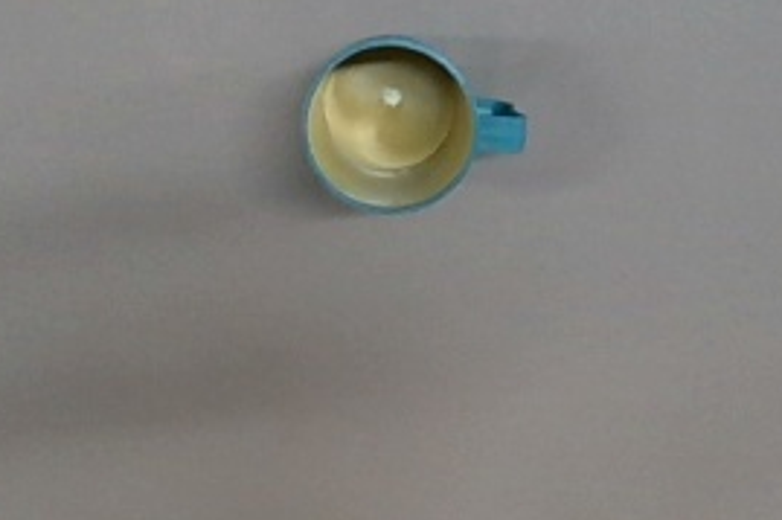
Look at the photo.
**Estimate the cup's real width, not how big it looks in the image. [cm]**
9.7 cm.

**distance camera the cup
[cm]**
60.5 cm.

